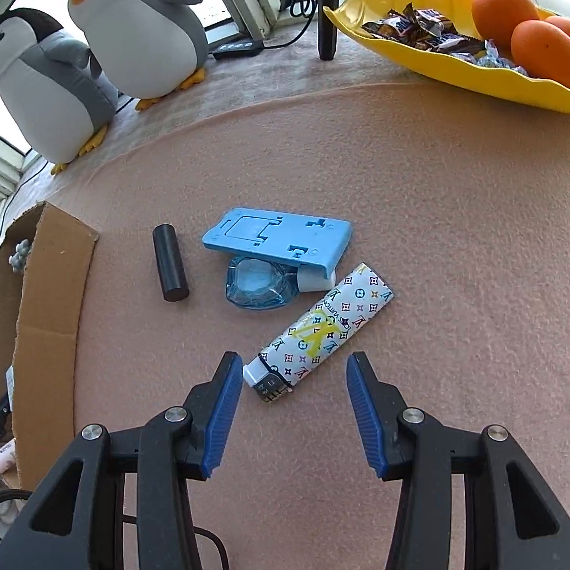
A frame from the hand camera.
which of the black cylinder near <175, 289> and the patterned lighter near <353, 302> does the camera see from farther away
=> That would be the black cylinder.
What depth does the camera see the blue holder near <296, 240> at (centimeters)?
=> It's about 14.3 cm away.
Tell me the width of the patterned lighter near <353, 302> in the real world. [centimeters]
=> Looks like 2.2 cm.
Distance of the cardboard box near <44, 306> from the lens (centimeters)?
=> Depth: 16.5 cm.
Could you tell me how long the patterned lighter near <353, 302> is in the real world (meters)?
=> I'd guess 0.080 m.
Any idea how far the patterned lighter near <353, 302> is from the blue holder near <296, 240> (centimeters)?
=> ~4.1 cm
